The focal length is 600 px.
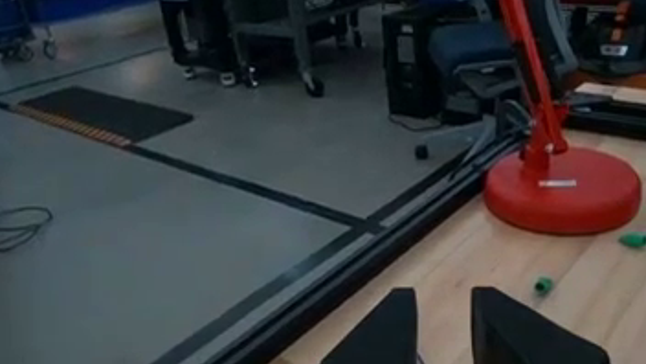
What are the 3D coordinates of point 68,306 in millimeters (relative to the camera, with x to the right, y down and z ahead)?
(-853, 423, 2113)

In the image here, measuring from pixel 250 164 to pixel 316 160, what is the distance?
0.331 m

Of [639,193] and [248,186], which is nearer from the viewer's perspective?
[639,193]

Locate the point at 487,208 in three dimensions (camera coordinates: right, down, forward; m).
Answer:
(0.163, 0.026, 0.575)

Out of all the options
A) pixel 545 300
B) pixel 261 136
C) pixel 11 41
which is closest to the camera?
pixel 545 300

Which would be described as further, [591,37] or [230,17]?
[230,17]

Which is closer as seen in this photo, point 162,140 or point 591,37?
point 591,37

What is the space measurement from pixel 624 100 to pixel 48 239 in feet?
7.885

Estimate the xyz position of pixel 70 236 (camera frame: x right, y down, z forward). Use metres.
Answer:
(-1.031, 0.228, 2.593)

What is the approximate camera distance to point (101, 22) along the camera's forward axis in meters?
6.168

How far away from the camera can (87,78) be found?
16.437 ft

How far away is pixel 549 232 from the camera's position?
0.517 metres

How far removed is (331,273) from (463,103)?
2538 mm

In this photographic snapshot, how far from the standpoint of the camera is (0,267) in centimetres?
242.3

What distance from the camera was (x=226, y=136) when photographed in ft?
11.271

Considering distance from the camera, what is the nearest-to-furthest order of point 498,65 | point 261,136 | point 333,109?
point 498,65 < point 261,136 < point 333,109

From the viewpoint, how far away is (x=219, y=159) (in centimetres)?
316.1

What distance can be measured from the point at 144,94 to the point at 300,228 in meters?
2.453

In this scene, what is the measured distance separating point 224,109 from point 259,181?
117.3 cm

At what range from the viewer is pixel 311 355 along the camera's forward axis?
16.51 inches

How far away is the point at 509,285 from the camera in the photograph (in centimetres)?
45.8

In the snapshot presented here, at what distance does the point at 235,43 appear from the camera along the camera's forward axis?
13.940 feet

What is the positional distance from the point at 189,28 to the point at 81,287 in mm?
2895
